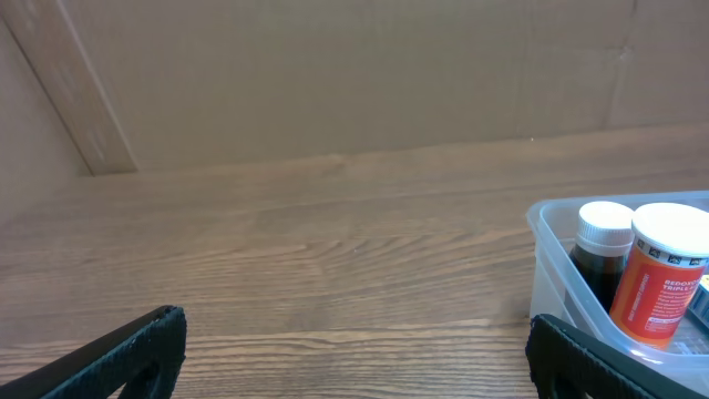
Operator: How far is the container at 565,299 laterally from where the fingertips are? Reply in plain English.
Robot: The lateral move that lines the hand up with the container at 565,299 is 12.0cm right.
Operator: How far do the arm's fingertips sit from the dark bottle? Reply in plain English.
Robot: Straight-line range from the fingertips to the dark bottle: 17.7cm.
Operator: How far does the hand need to go straight ahead to be even with the container at 565,299? Reply in plain English.
Robot: The approach-axis offset between the TCP and the container at 565,299 is 8.7cm.
